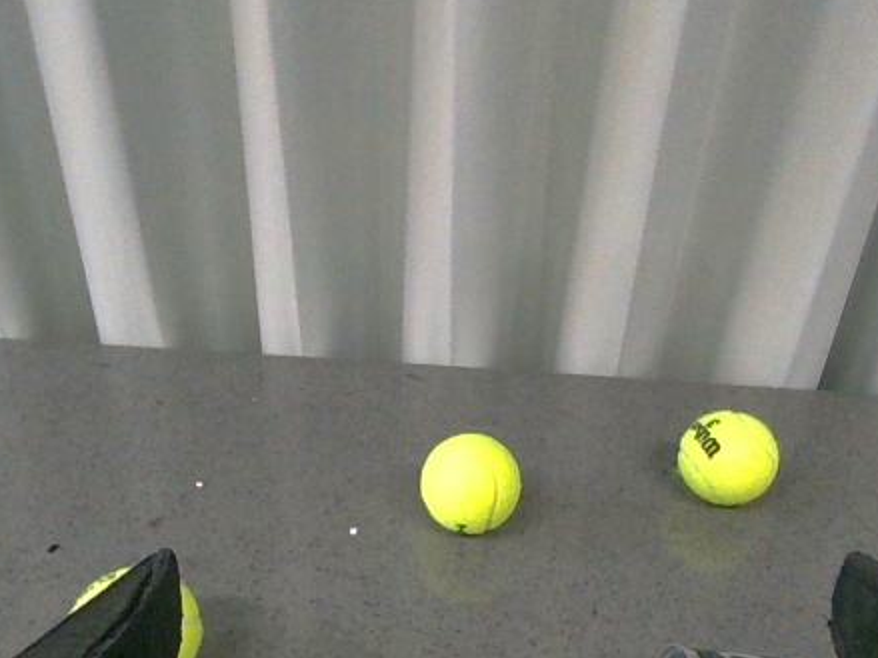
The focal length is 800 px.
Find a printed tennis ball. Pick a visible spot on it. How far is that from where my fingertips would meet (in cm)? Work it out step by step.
Where the fingertips would meet: at (497, 586), depth: about 10.2 cm
Printed tennis ball: at (729, 457), depth: about 55.8 cm
Ahead = object depth - fingertip depth = 55.8 - 10.2 = 45.6 cm
Right of the fingertips: about 20.2 cm
Down from the fingertips: about 0.6 cm
Total distance = sqrt(ahead^2 + right^2 + down^2) = sqrt(45.6^2 + 20.2^2 + 0.6^2) = 49.9 cm
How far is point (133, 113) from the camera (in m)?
0.656
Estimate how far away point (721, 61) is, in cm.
61.7
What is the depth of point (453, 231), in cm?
68.5
